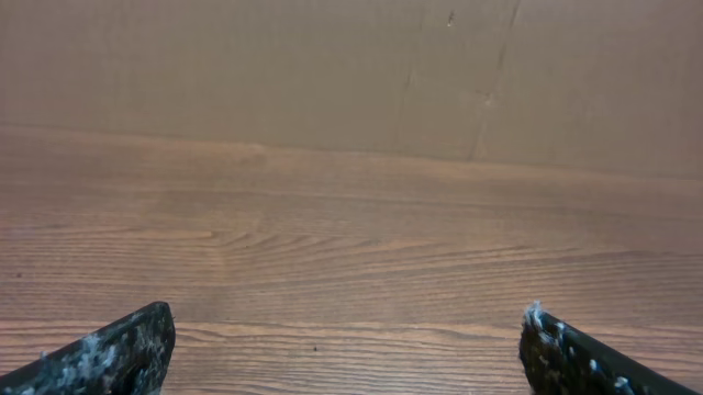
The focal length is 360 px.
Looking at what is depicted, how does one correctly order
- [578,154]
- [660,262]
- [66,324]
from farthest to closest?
[578,154] → [660,262] → [66,324]

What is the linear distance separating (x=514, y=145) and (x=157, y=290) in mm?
603

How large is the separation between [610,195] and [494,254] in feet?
1.071

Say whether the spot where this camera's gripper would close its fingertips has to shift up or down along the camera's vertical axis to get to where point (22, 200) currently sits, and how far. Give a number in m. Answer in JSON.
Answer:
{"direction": "up", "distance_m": 0.032}

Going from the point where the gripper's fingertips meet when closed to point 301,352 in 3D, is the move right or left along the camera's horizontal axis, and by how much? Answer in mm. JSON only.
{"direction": "left", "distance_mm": 38}

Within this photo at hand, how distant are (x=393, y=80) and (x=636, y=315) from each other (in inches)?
17.07

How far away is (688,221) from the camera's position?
1.778ft

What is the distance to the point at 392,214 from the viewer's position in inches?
18.05

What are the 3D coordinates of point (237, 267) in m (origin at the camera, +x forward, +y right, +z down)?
(0.343, -0.110, 0.066)

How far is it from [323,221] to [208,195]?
0.493 feet

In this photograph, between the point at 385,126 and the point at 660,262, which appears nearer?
the point at 660,262

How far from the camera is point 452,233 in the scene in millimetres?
437

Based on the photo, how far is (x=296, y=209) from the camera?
1.451ft

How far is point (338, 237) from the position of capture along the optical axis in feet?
1.323

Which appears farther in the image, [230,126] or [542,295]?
[230,126]

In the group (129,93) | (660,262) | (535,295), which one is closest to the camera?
(535,295)

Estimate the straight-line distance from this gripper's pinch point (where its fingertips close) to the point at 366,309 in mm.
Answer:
231

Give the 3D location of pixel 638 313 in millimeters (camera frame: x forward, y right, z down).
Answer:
(353, 286, 115)

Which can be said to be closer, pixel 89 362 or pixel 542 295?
pixel 89 362

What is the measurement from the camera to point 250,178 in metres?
0.495

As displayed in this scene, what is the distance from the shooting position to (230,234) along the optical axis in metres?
0.384

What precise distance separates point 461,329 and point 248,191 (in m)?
0.304

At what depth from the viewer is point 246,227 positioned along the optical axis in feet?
1.310

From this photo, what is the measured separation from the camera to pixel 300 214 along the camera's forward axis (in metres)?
0.434

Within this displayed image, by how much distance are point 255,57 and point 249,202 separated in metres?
0.235

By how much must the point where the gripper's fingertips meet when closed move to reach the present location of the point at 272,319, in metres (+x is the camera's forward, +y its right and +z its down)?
(0.201, -0.065, 0.067)

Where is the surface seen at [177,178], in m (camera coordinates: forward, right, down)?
(0.472, -0.232, -0.027)
